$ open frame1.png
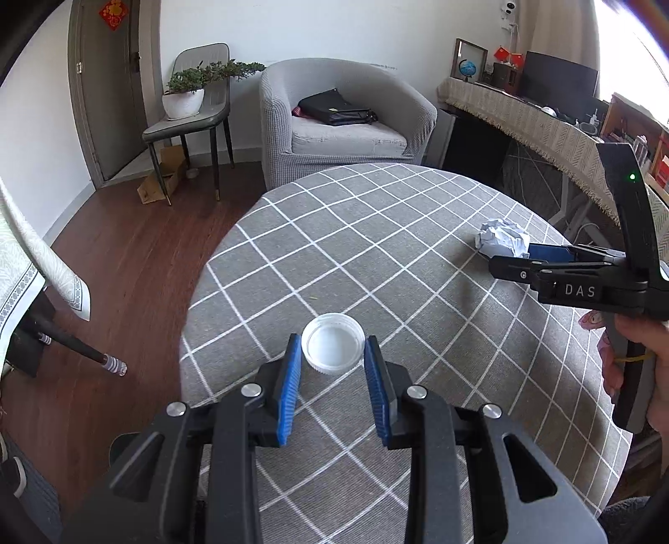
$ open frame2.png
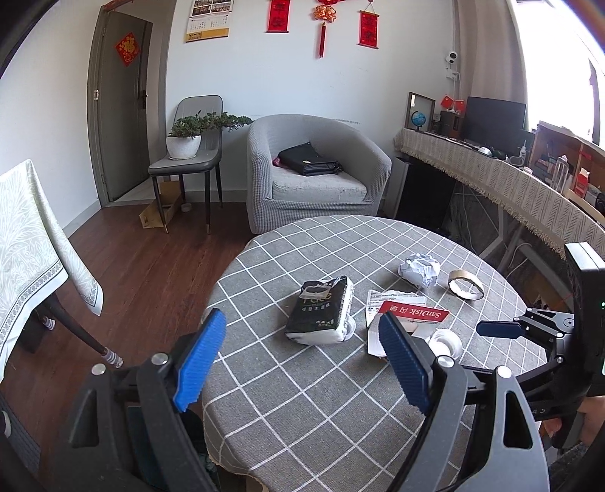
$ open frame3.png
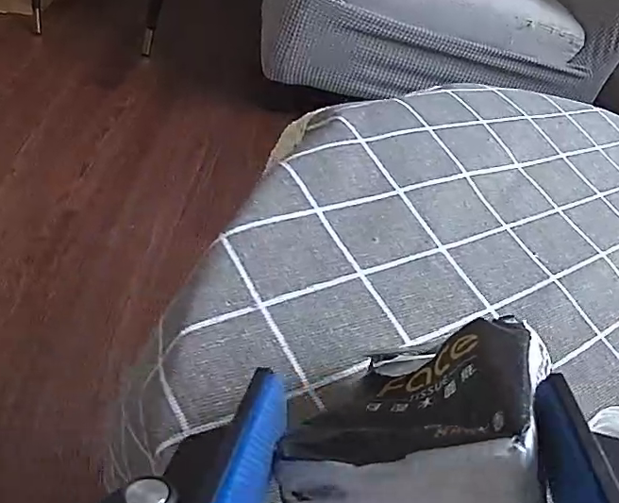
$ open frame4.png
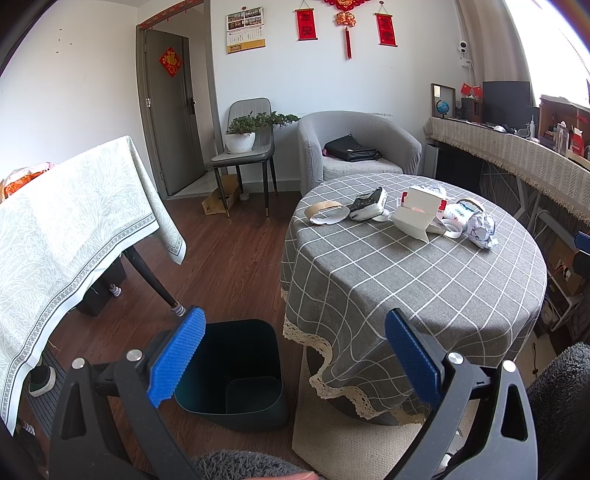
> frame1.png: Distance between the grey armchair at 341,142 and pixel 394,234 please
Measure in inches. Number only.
32.2
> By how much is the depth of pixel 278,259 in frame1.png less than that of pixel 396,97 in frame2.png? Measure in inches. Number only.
44.9
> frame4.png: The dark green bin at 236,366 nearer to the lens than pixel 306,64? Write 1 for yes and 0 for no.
1
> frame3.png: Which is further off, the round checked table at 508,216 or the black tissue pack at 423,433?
round checked table
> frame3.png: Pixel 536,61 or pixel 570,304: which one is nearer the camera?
pixel 570,304
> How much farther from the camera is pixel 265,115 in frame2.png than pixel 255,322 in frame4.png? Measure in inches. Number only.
31.2
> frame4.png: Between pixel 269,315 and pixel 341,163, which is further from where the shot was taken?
pixel 341,163
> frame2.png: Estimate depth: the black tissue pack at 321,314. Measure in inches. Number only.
8.1
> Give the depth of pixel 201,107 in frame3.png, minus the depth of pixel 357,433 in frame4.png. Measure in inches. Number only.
27.6
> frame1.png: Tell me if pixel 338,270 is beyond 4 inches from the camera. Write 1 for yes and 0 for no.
1
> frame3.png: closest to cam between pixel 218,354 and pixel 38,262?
pixel 218,354
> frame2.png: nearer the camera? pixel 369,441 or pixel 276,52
pixel 369,441
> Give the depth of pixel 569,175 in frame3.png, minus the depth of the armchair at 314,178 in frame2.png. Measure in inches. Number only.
-33.3
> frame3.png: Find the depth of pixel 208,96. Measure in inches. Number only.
46.0
